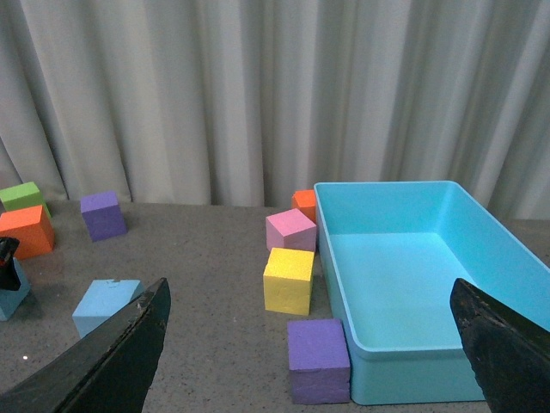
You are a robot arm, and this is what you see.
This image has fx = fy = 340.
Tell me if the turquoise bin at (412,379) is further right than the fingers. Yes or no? Yes.
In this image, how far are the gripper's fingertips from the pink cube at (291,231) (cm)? 41.2 centimetres.
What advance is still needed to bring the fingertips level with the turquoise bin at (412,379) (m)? 0.119 metres.
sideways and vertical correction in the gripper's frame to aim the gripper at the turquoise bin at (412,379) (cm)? 11.9 centimetres to the right, 22.3 centimetres down.
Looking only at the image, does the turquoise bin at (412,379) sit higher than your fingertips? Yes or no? No.
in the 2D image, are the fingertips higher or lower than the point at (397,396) Higher.
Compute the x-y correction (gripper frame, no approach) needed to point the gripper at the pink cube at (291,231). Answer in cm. 1.5 centimetres to the right, 21.3 centimetres down.
